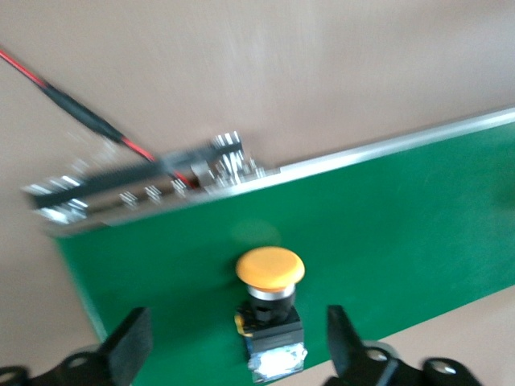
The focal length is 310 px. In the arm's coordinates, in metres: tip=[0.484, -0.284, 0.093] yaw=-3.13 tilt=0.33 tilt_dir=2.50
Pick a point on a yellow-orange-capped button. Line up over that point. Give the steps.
Yellow-orange-capped button: at (269, 268)
Where the gripper would land: (228, 279)
Offset right in the image ≈ 0.022 m
Offset up in the image ≈ 0.011 m
Image right, in the arm's axes = (cos(yaw), sin(yaw)) = (cos(-3.13), sin(-3.13)) = (-1.000, -0.012)
Image up, in the arm's axes = (-sin(yaw), cos(yaw)) = (0.012, -1.000)
Move = offset right · image right + offset up · image up = 0.022 · (-1.000, -0.012) + 0.011 · (0.012, -1.000) = (-0.022, -0.011) m
Goal = tip + move = (0.484, -0.284) + (-0.022, -0.011) = (0.462, -0.295) m
Length of the move = √((-0.022)² + (-0.011)²) = 0.025 m
Lined up before the move (within 0.02 m)? 0.025 ≥ 0.02, so no
